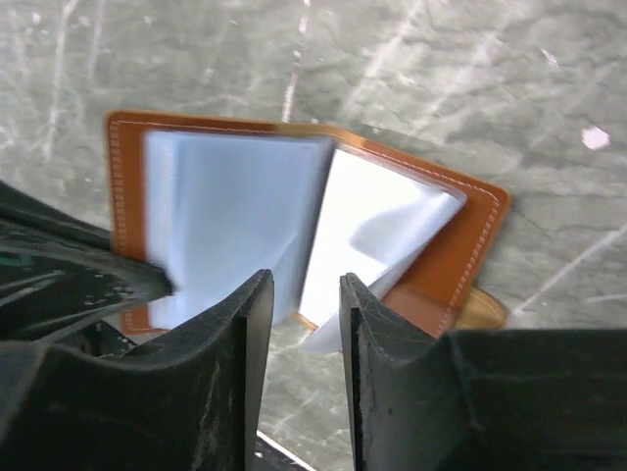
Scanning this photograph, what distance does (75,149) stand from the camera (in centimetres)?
25.9

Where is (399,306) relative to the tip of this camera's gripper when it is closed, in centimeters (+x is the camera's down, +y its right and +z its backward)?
(1.6, 3.8, -2.0)

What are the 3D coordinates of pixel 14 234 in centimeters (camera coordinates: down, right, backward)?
(0.0, -10.8, -13.4)

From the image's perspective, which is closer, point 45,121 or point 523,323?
point 523,323

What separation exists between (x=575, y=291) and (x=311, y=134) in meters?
0.117

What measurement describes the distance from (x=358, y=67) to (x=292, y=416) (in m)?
0.198

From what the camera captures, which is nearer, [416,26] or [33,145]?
[416,26]

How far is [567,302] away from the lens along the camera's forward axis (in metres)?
0.143

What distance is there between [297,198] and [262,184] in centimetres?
1.7

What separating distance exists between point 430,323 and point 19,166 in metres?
0.330

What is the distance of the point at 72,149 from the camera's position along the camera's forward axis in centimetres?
26.2

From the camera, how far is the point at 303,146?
0.147 m

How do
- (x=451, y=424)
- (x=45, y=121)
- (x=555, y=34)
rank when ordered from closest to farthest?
(x=451, y=424), (x=555, y=34), (x=45, y=121)

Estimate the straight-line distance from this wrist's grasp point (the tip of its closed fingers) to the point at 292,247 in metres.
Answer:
0.024

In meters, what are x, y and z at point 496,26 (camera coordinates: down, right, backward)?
(-0.069, 0.059, -0.128)

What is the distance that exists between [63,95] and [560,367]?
30.5cm

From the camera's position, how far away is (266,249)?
163mm

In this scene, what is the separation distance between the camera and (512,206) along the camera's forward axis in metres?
0.142

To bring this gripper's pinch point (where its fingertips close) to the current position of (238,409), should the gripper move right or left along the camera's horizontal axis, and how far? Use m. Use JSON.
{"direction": "left", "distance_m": 0.018}

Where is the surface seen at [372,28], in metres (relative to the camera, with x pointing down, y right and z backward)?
(-0.078, 0.020, -0.147)

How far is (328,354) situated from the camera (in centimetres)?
20.6

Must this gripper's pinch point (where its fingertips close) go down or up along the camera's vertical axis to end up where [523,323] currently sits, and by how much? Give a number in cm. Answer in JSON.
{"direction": "down", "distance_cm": 1.9}

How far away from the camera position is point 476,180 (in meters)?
0.141

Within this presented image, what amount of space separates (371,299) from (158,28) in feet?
0.590

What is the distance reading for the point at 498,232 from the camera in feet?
0.483

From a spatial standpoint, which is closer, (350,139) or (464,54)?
(464,54)

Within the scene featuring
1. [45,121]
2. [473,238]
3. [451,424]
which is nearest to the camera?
[451,424]
